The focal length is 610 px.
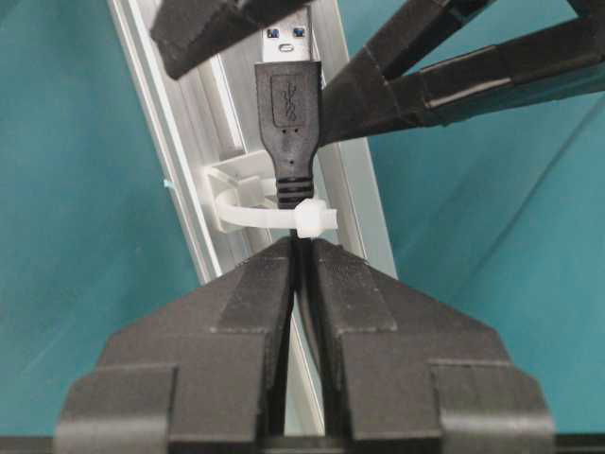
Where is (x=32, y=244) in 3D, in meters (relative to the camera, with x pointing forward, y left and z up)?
(0.179, 0.078, -0.002)

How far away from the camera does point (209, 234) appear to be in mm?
173

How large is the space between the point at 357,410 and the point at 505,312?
213 millimetres

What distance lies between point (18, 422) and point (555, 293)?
0.228 metres

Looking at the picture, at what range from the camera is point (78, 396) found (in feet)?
0.256

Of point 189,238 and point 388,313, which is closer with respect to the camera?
point 388,313

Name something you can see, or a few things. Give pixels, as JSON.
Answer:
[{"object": "USB cable", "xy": [288, 105]}]

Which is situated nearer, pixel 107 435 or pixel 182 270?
pixel 107 435

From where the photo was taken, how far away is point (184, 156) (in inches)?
6.58

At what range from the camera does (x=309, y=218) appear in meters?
0.135

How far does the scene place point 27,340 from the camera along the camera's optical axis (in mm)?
184

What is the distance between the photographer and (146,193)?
0.626 feet

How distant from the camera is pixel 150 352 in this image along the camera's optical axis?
8.3 centimetres

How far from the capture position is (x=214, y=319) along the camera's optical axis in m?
0.096

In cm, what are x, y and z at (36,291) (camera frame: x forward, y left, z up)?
(18.2, 7.8, -1.6)

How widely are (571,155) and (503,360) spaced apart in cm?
21.8

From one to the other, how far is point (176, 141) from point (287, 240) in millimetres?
45

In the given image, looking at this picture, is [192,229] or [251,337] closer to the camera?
[251,337]
